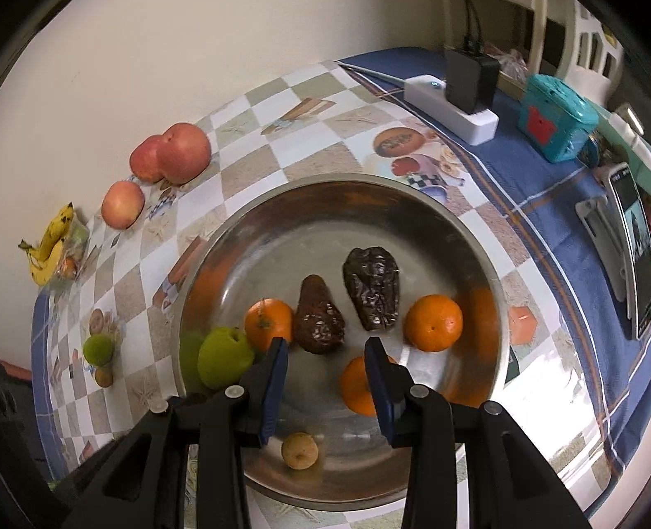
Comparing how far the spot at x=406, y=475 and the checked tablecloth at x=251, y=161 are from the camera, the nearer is the spot at x=406, y=475.
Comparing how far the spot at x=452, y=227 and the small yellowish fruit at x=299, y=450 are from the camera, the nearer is the small yellowish fruit at x=299, y=450.
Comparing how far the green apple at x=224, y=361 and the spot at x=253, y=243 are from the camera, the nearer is the green apple at x=224, y=361.
